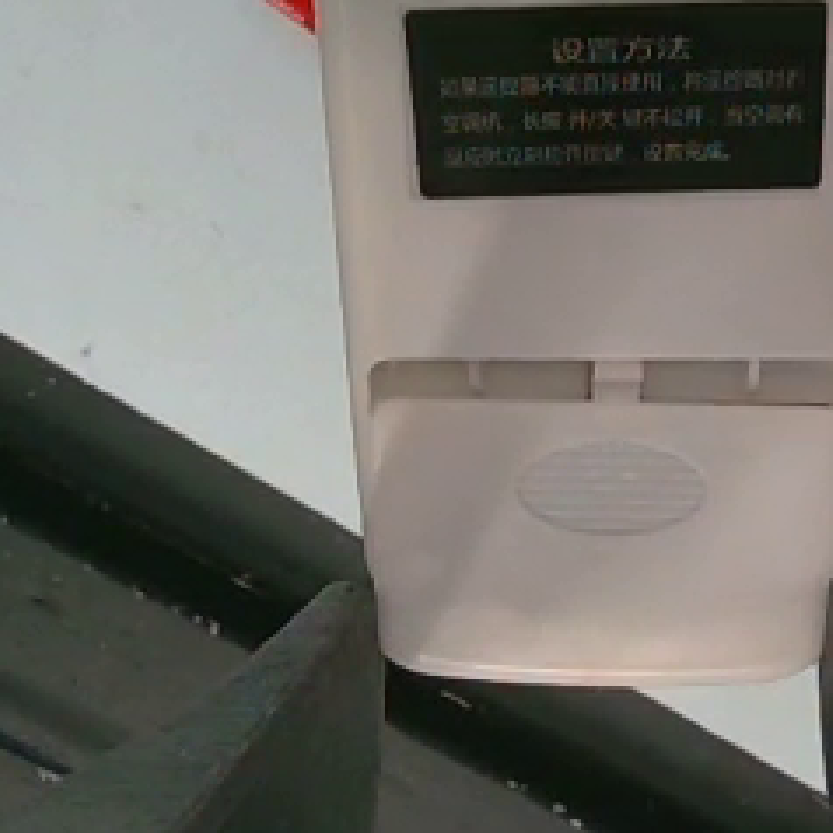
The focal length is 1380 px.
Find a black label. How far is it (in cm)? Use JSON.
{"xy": [628, 92], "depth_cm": 12.7}
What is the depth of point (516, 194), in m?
0.132
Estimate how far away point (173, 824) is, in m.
0.082
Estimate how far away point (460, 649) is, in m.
0.155
